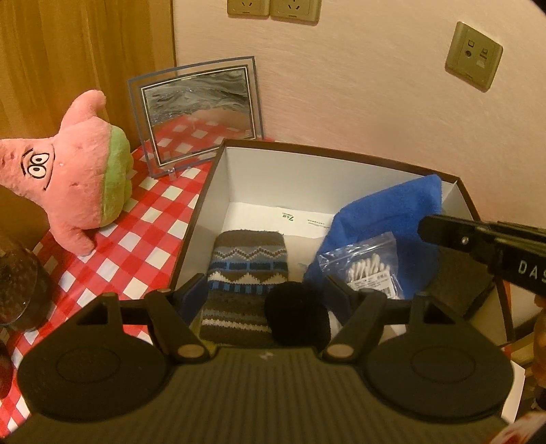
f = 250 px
Tell me the distance between the box at (201, 212) and the spot at (356, 189). (in cm)

20.9

What distance separates the box at (201, 212) from the camera in cm?

24.2

please estimate depth for the spot at (73, 103)
(in cm)

26.2

how far between the spot at (192, 391) and the spot at (320, 338)
(in cm)

22.6

Can you tell if the spot at (192, 391) is closer to the camera than the spot at (376, 25)?

yes

Is the spot at (320, 338) set back farther from the camera than the spot at (176, 172)?

no

What's the depth to the spot at (356, 189) in cm?

33.0

Checking: how far is the spot at (49, 249) from my camera right now in cm?

30.3

